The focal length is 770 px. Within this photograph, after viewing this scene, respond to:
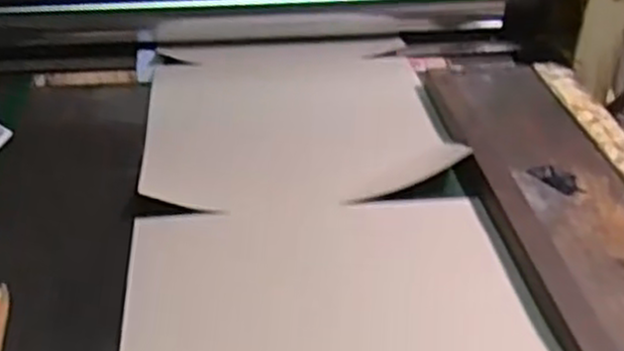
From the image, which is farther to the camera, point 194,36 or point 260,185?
point 194,36

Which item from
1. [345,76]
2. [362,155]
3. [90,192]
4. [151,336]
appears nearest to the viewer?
[151,336]

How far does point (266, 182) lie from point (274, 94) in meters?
0.26

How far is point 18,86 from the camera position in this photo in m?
1.27

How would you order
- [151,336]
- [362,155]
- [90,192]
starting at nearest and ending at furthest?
1. [151,336]
2. [90,192]
3. [362,155]

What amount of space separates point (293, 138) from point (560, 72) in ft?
1.70

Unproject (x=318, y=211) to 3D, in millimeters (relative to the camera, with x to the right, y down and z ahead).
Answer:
(8, 48, 1020)

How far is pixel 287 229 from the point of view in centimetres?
99.3

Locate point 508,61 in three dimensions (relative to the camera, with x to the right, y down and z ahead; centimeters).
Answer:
(35.7, -20.6, 141.2)

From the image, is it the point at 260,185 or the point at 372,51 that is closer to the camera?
the point at 260,185

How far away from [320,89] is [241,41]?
0.28 m

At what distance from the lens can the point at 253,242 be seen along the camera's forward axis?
96.5cm

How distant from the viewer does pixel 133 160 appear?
107.7 cm

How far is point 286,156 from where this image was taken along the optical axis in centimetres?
111.9

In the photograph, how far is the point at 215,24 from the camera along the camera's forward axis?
1.47m

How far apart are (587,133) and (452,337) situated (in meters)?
0.50

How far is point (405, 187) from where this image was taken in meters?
1.05

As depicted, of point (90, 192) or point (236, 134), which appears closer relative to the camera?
point (90, 192)

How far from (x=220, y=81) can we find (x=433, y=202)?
465mm

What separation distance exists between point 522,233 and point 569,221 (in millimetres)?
106

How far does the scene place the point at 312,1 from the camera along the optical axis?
152.4 centimetres

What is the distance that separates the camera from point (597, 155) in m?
1.13

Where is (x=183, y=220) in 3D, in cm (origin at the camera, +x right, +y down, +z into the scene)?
(-16.5, 5.8, 98.5)
